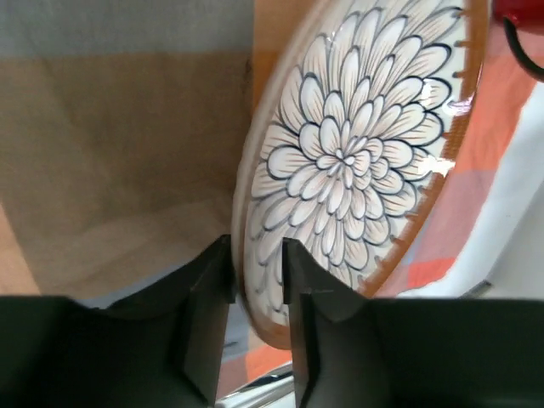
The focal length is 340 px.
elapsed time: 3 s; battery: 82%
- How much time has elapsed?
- 3 s
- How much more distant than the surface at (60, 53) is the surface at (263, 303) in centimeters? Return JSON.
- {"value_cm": 6.0}
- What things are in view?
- A plate with a petal pattern, a checked cloth, black gripper fingers, and part of a red object with a black cord-like piece.
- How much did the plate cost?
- I can't tell the plate's price from a photo.
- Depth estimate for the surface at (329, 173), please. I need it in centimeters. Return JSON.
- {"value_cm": 19.0}
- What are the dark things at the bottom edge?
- Black gripper fingers
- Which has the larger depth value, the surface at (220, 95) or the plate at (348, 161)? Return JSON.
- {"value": "plate at (348, 161)"}
